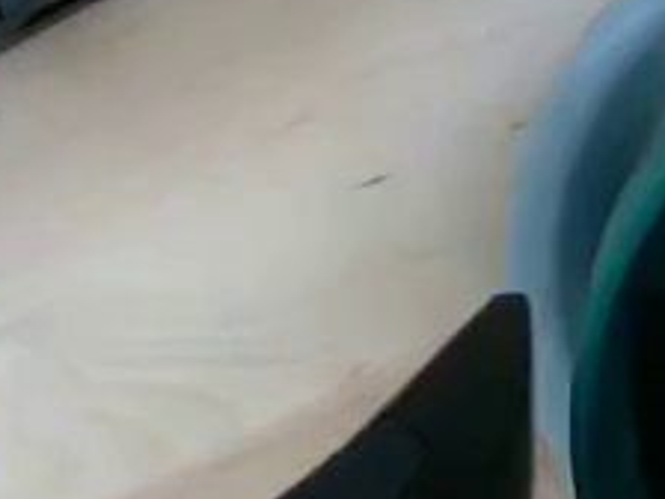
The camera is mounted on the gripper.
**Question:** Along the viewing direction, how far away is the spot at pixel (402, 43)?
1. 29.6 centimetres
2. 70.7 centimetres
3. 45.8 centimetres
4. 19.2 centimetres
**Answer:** 4

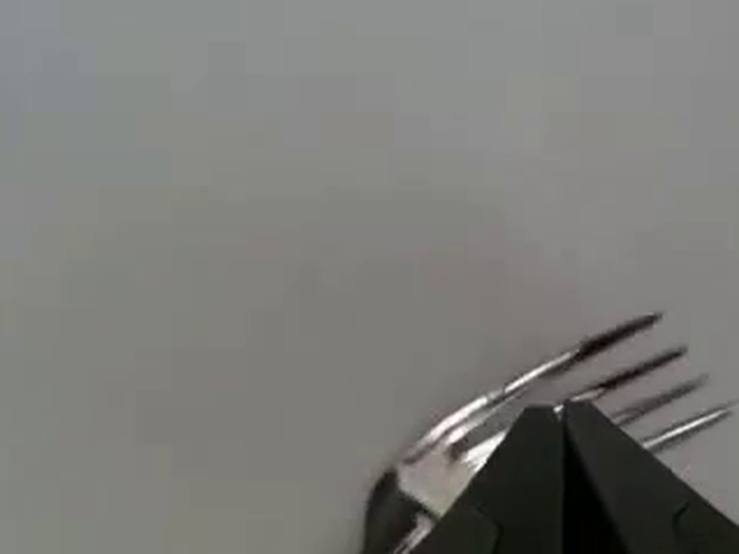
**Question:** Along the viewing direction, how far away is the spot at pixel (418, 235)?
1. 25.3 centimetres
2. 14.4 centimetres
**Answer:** 2

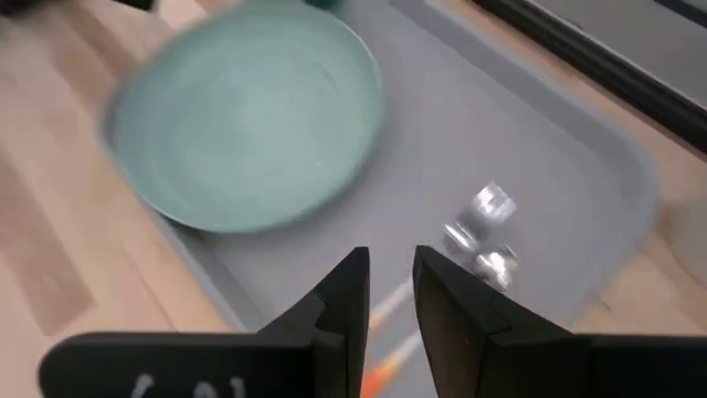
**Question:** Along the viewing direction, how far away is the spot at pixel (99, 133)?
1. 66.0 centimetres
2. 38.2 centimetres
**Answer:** 2

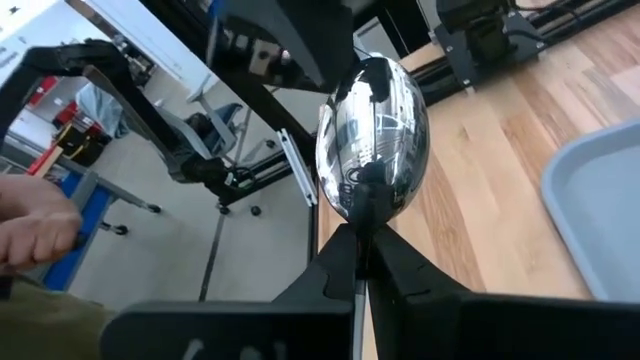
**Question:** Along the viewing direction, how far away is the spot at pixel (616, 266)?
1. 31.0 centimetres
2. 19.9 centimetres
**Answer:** 1

